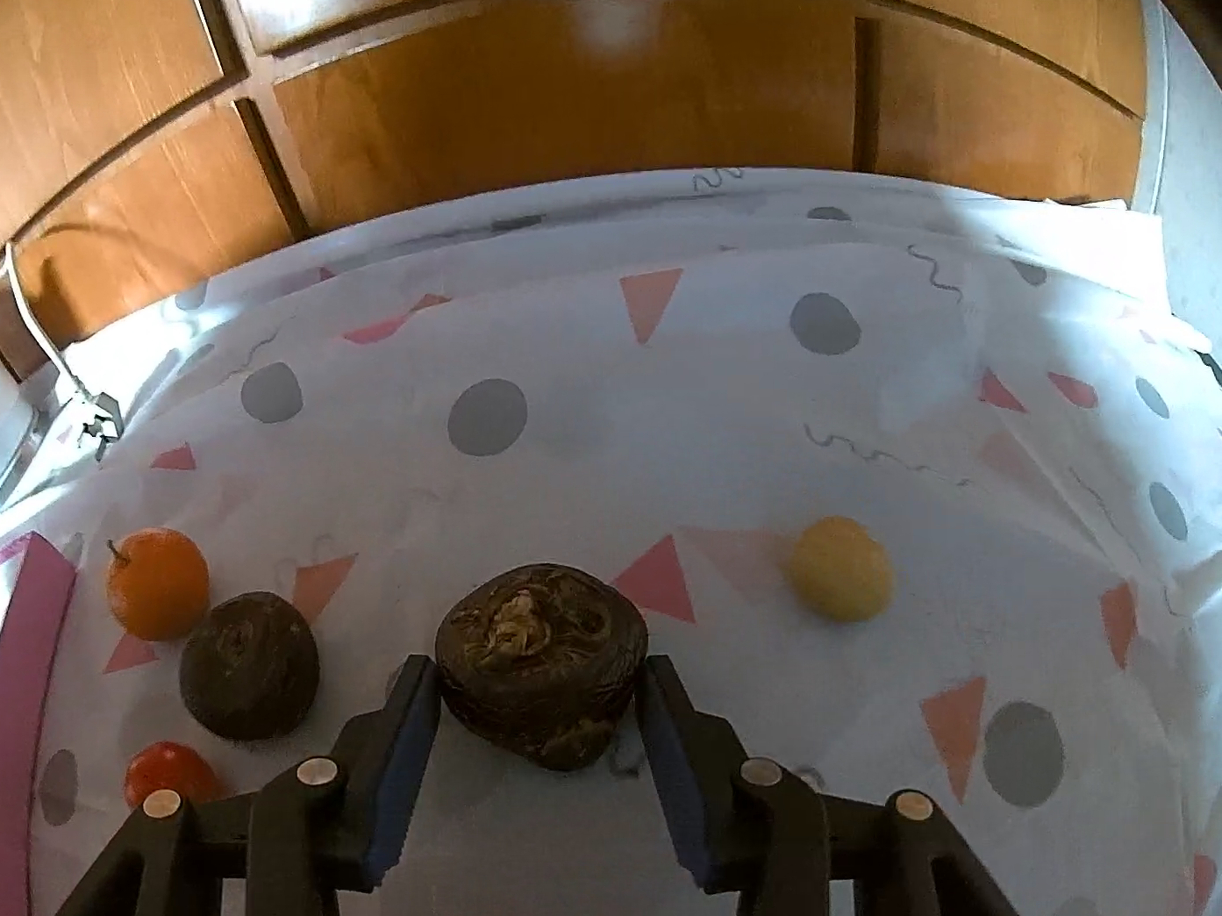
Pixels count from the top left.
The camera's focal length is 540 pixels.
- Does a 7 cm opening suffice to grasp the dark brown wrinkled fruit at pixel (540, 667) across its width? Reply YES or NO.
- YES
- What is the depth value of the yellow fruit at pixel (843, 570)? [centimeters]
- Approximately 12.0 cm
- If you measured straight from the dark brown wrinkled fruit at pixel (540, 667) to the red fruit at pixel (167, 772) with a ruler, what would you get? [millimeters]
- Approximately 105 mm
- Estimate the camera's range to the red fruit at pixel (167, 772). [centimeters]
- Approximately 10.7 cm
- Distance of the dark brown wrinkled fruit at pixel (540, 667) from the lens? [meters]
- Approximately 0.107 m
